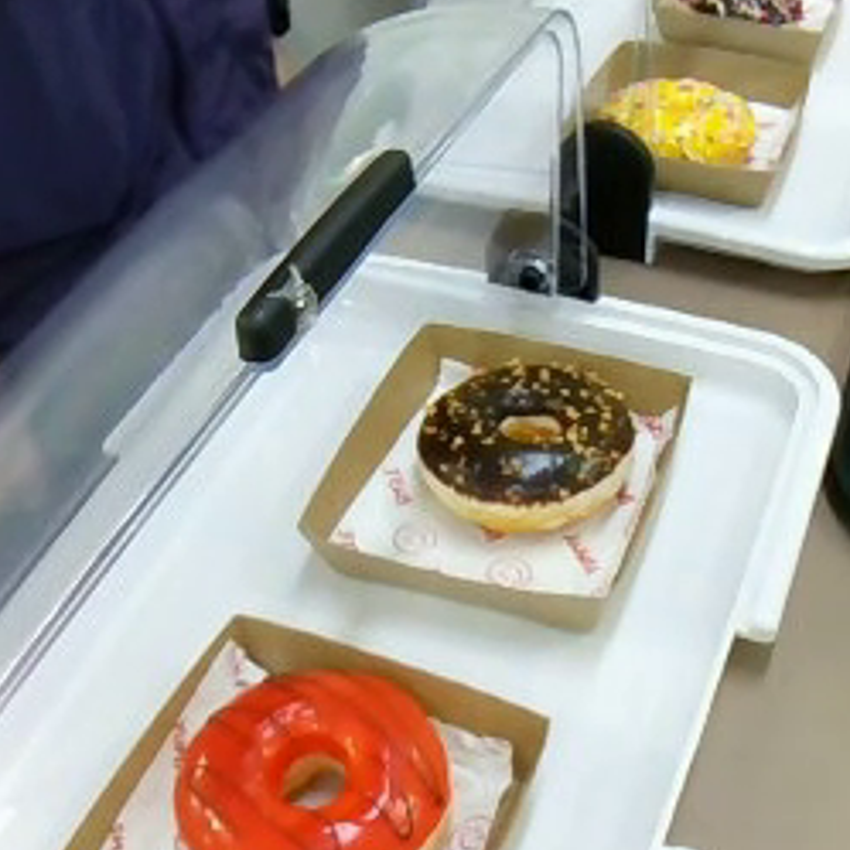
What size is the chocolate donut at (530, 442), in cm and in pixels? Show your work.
Physical size ≈ 9.4 cm
Opposite edges: (418, 447), (633, 447)
Apparent size = 633 - 418 = 215 px
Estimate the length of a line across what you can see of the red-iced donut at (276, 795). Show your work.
Physical size ≈ 9.4 cm
Opposite edges: (175, 795), (448, 795)
Apparent size = 448 - 175 = 273 px
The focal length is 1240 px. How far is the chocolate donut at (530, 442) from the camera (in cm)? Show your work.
Distance = focal length × physical size / apparent size = 1240 × 9.4 / 215 = 54.2 cm
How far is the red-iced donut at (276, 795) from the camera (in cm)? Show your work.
Distance = focal length × physical size / apparent size = 1240 × 9.4 / 273 = 42.7 cm
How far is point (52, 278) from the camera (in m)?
0.662
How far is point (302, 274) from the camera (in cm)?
31.8
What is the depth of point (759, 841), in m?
0.435
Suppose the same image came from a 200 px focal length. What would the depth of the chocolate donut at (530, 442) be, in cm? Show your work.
Distance = focal length × physical size / apparent size = 200 × 9.4 / 215 = 8.7 cm
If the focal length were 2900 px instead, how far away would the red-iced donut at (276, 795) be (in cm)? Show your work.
Distance = focal length × physical size / apparent size = 2900 × 9.4 / 273 = 99.9 cm
